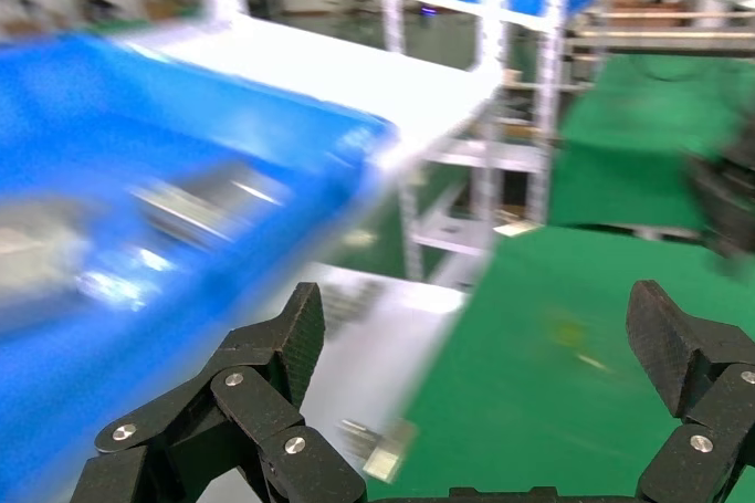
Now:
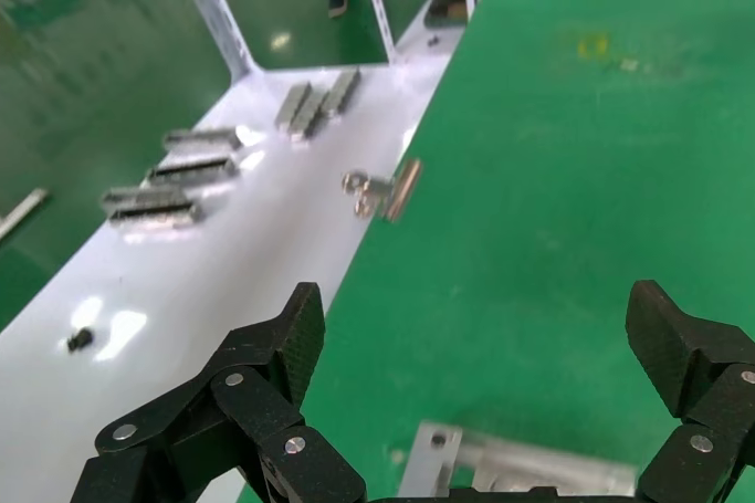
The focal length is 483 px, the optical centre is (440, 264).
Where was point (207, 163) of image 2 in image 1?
hidden
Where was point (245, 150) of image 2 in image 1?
hidden
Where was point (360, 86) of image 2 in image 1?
[382, 298]
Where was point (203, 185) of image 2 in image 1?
hidden
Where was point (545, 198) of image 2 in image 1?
[504, 488]
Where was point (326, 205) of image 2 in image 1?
[327, 416]
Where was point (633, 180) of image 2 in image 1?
[576, 486]
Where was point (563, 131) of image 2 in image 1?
[529, 419]
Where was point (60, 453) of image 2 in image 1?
out of view
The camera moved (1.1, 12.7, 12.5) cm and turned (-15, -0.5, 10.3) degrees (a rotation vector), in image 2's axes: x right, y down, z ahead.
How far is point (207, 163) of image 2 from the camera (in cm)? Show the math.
In image 1: hidden, so can't triangulate
Estimated depth ≈ 64.6 cm
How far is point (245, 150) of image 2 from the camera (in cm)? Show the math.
In image 1: hidden, so can't triangulate
Estimated depth ≈ 68.2 cm
